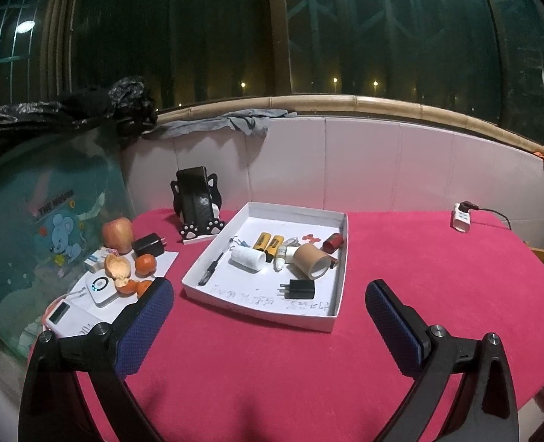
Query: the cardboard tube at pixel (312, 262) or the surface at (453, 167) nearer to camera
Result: The cardboard tube at pixel (312, 262).
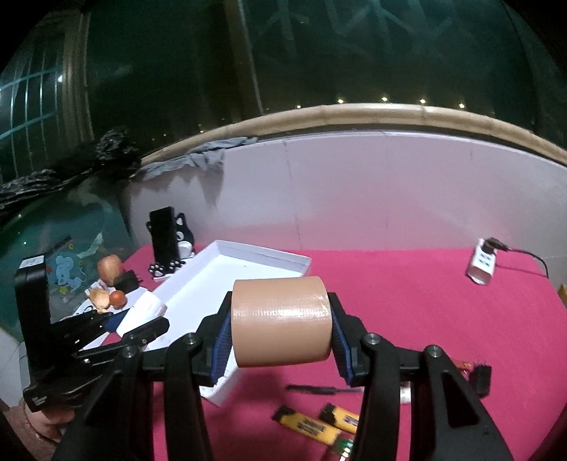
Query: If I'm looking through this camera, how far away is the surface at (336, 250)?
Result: Its depth is about 480 mm.
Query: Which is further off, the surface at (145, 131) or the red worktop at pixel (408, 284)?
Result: That would be the surface at (145, 131).
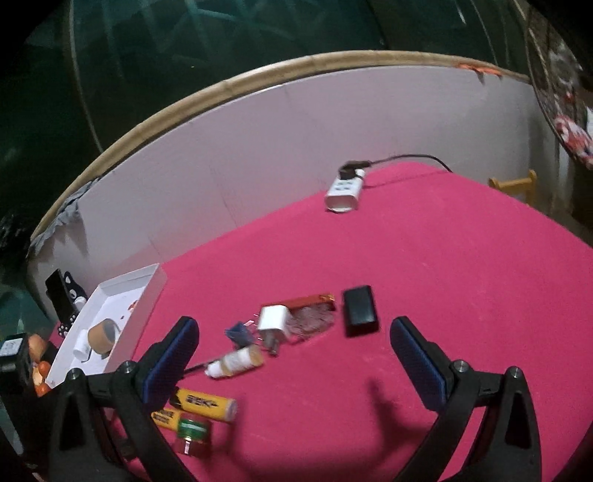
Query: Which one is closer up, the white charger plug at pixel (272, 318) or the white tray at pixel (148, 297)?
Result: The white charger plug, it seems.
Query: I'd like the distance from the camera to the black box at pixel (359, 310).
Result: 191 mm, roughly.
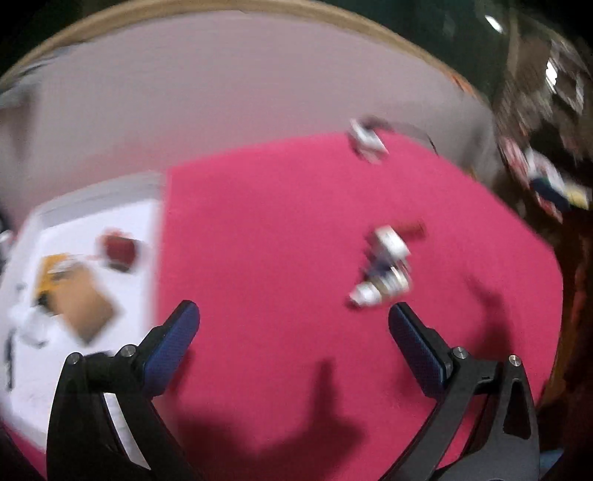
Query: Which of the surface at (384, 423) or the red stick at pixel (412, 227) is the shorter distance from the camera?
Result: It's the surface at (384, 423).
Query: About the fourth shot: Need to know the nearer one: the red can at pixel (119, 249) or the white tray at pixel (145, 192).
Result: The red can is the nearer one.
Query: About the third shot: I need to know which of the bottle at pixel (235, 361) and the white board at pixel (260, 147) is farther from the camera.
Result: The white board is the more distant one.
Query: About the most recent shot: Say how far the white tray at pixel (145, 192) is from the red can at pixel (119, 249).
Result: Roughly 111 mm.
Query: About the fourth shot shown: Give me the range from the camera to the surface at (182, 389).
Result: That's 128 mm.
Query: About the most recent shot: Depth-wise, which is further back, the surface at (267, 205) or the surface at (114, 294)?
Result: Looks like the surface at (267, 205).
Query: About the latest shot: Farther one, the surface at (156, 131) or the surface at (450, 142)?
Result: The surface at (450, 142), it's more distant.
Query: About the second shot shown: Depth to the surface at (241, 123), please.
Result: It's roughly 426 mm from the lens.
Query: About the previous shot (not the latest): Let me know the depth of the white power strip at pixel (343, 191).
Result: I'd say 376 mm.
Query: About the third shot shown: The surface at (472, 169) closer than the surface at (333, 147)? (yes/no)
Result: No.
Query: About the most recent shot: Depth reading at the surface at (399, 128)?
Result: 559 mm, roughly.
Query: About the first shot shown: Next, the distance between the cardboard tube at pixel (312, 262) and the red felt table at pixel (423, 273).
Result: They're about 235 mm apart.
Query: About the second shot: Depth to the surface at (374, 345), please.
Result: I'd estimate 69 mm.
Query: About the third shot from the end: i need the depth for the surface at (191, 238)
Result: The depth is 536 mm.
